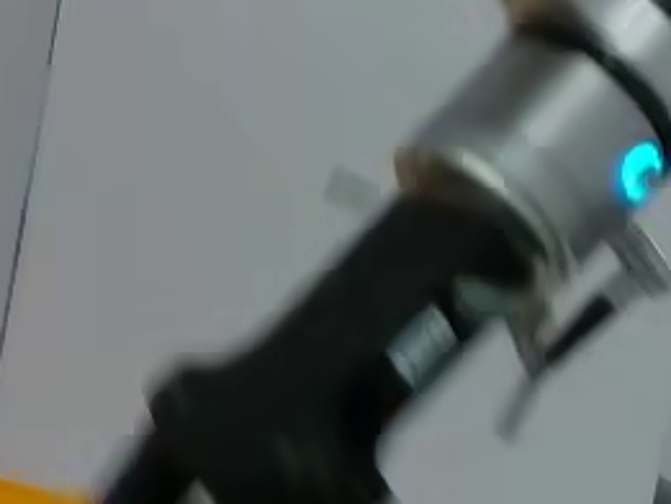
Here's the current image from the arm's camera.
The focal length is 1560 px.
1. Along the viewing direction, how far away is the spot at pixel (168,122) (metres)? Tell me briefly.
From the lens, the spot at pixel (168,122) is about 0.936 metres away.
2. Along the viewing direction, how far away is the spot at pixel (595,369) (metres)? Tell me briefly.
From the lens, the spot at pixel (595,369) is about 0.894 metres away.
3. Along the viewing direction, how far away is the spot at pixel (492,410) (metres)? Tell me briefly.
From the lens, the spot at pixel (492,410) is about 0.906 metres away.
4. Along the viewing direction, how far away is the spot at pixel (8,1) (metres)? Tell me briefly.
From the lens, the spot at pixel (8,1) is about 0.884 metres away.
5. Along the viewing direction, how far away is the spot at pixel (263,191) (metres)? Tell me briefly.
From the lens, the spot at pixel (263,191) is about 0.928 metres away.
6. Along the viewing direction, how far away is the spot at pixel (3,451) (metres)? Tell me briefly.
From the lens, the spot at pixel (3,451) is about 0.959 metres away.
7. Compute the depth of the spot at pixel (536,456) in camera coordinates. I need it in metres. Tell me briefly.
The spot at pixel (536,456) sits 0.901 metres from the camera.
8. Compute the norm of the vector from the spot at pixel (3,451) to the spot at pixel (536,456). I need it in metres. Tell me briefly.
Between the spot at pixel (3,451) and the spot at pixel (536,456), the distance is 0.326 metres.
